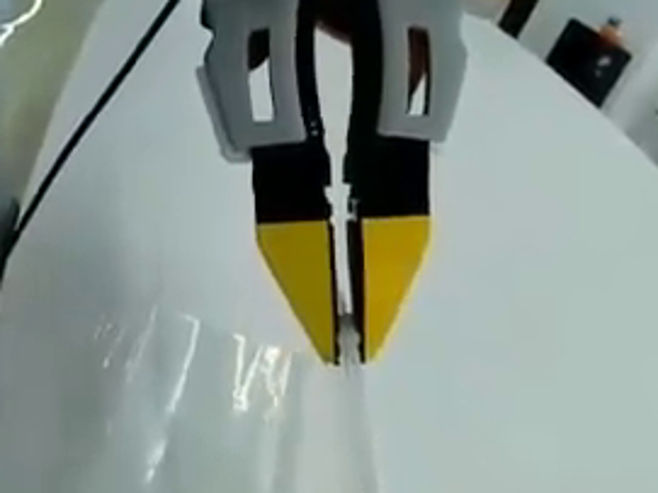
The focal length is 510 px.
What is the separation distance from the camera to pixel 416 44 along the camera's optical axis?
0.500ft

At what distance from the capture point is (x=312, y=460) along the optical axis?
0.831ft

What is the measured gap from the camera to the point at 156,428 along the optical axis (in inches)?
9.28

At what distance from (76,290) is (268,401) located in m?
0.130

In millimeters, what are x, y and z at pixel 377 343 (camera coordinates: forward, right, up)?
(168, 16, -32)

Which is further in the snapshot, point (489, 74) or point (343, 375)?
point (489, 74)

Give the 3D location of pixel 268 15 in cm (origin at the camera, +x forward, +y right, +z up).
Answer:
(14.4, -1.9, 7.0)

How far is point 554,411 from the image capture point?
33.8 centimetres

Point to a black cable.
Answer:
[81, 132]

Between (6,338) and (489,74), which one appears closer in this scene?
(6,338)

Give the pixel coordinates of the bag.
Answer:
(362, 435)

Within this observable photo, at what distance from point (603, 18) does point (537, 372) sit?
258.6 cm

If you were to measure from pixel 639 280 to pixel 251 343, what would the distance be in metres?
0.497

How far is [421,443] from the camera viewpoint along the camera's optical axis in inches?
11.17

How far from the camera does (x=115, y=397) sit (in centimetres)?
23.9

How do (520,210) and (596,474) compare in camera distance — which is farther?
(520,210)

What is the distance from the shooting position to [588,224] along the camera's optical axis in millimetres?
605

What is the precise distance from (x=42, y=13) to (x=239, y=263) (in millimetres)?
2654

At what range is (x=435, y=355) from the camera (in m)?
0.340
